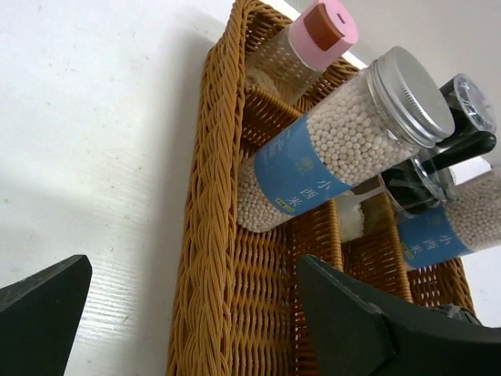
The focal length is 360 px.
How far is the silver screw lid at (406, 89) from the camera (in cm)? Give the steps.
Actual size ≈ 5.5 cm
Edges: (382, 55), (442, 140)
Size in pixels = √((442 − 382)² + (140 − 55)²) = 104 px
Distance = focal length × actual size ÷ size in pixels = 360 × 5.5 ÷ 104 = 19.0 cm
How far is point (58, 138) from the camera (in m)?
0.239
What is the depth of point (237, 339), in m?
0.248
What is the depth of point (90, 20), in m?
0.293
